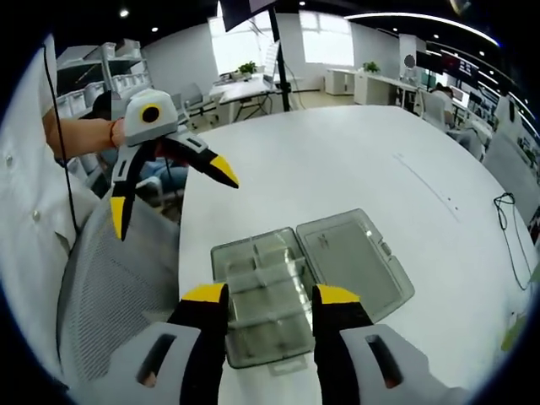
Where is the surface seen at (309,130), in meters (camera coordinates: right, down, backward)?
(0.130, -0.255, -0.551)

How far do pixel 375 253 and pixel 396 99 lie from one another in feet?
14.576

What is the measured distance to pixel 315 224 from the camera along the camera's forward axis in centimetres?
24.8

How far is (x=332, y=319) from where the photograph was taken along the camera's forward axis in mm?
65

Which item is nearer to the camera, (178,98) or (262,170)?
(262,170)

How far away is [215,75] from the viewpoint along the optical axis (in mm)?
3208

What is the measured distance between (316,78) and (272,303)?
5274 mm

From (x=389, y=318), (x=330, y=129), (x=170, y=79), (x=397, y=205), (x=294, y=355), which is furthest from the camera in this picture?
(x=170, y=79)

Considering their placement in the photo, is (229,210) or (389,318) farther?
(229,210)

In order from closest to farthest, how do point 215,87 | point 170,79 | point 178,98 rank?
point 178,98 → point 215,87 → point 170,79

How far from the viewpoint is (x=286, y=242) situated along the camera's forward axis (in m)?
0.249

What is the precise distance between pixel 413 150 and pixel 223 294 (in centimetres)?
63.7

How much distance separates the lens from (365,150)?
0.436 meters

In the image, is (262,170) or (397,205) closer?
(397,205)

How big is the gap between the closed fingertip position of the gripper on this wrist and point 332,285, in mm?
103

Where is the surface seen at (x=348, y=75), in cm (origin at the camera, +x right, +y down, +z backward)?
(197.2, -329.7, -327.6)

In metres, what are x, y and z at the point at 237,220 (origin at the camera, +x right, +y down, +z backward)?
(-0.060, 0.026, -0.320)

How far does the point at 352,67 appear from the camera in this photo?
11.587 feet

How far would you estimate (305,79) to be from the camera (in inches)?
152.26

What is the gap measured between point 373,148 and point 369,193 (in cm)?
21.6

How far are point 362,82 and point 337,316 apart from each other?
405.2 centimetres

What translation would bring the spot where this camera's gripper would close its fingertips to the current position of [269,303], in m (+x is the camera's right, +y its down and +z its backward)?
(-0.005, 0.066, -0.085)

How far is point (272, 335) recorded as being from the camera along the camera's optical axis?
17.9cm

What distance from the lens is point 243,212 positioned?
0.332m

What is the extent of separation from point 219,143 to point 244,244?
446 mm

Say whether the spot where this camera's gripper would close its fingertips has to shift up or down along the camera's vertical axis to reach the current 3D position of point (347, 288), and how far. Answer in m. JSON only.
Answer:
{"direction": "down", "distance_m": 0.038}

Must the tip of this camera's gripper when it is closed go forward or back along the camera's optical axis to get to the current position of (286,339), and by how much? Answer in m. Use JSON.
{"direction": "forward", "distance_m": 0.048}
